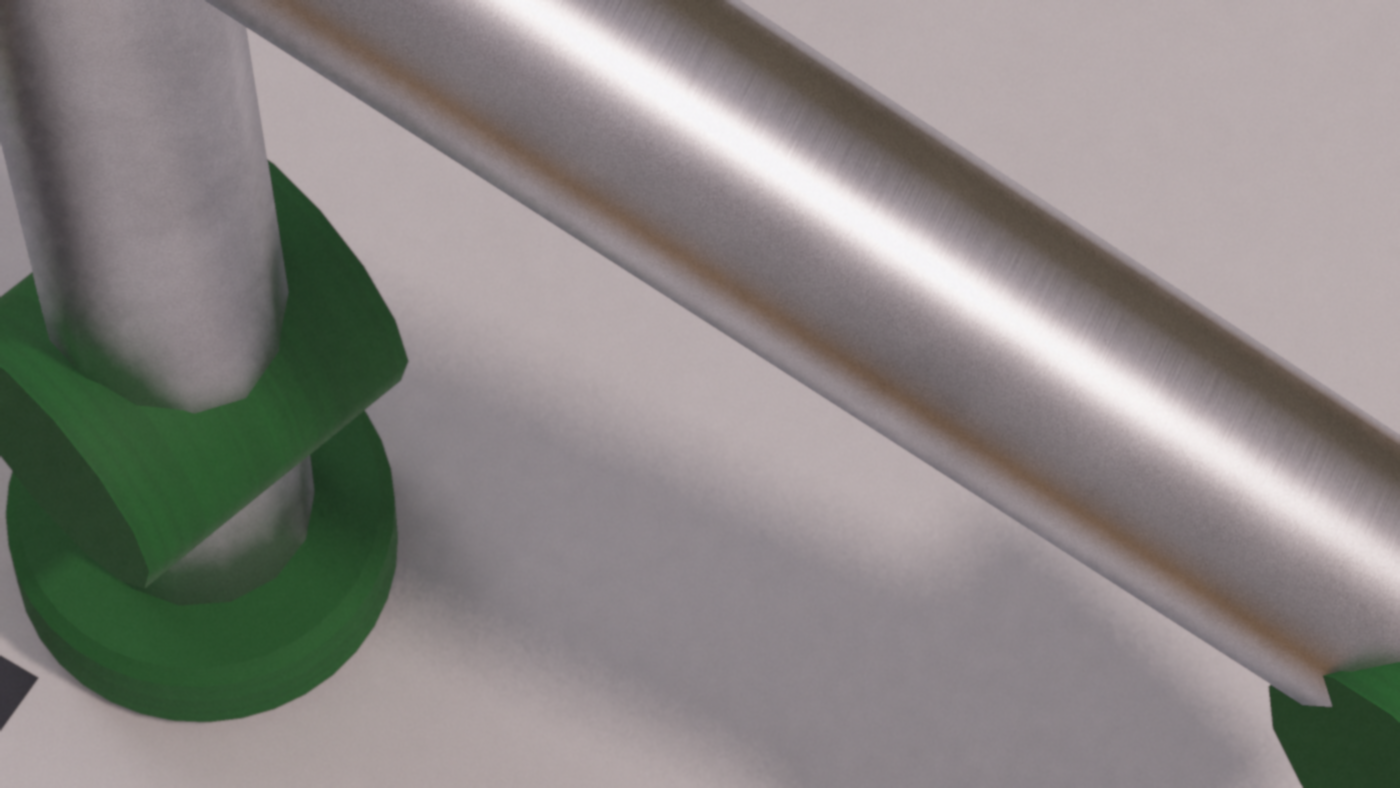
Question: is the camera less than 7.2 ft away from the point at (1042, 160)
1: No 2: Yes
Answer: 2

Question: Who is nearer to the camera, the point at (157, 618) or the point at (138, 121)?
1: the point at (138, 121) 2: the point at (157, 618)
Answer: 1

Question: At what distance from the camera does the point at (1043, 264) appear?
1: 1.2 ft 2: 2.2 ft 3: 4.0 ft 4: 0.6 ft
Answer: 3

Question: For the log: distance between the point at (194, 639) and the point at (663, 206)?
1: 1.2 ft 2: 0.8 ft
Answer: 1

Question: Is it the point at (663, 206) or the point at (994, 609) that's farther from the camera?
1: the point at (663, 206) 2: the point at (994, 609)
Answer: 2

